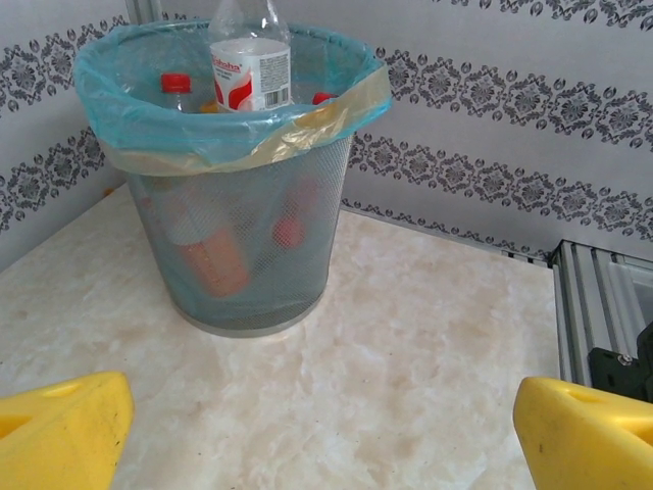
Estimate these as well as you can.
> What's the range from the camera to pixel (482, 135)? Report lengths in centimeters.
58.7 centimeters
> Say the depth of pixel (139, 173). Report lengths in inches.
11.9 inches
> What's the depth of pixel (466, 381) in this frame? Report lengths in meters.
0.449 meters
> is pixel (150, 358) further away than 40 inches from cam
nope
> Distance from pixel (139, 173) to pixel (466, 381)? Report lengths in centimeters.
39.4 centimeters
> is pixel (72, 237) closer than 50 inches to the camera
yep
